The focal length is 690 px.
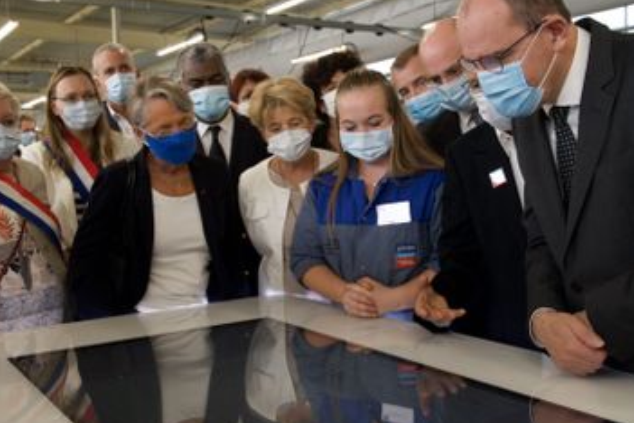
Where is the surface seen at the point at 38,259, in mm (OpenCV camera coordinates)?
(-896, 155, 2217)

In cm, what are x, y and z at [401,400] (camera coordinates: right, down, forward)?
(14, 32, 116)

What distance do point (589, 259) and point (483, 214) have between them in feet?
1.72

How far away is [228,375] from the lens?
1.35 meters

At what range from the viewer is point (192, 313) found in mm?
1940

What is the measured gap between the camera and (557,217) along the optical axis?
54.6 inches

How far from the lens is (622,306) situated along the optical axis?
1.19m

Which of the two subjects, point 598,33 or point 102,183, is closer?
point 598,33

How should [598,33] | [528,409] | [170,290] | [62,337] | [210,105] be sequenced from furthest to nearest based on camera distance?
[210,105], [170,290], [62,337], [598,33], [528,409]

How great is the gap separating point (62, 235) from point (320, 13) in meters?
10.0

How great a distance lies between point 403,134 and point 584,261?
2.75 feet

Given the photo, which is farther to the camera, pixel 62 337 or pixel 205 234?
pixel 205 234

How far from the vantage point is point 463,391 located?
1.19m

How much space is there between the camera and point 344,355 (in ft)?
4.79

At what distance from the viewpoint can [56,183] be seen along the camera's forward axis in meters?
2.71

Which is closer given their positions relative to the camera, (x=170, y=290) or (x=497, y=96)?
(x=497, y=96)

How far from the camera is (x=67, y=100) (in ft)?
9.32

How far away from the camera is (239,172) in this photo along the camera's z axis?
2947 millimetres

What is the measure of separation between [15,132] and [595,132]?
1882mm

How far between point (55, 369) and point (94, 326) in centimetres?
43

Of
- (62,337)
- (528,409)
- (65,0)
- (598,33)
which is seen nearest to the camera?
(528,409)

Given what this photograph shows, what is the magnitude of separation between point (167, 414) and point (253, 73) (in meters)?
3.49

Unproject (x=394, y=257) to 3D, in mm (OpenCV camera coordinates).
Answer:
(216, 129, 1941)
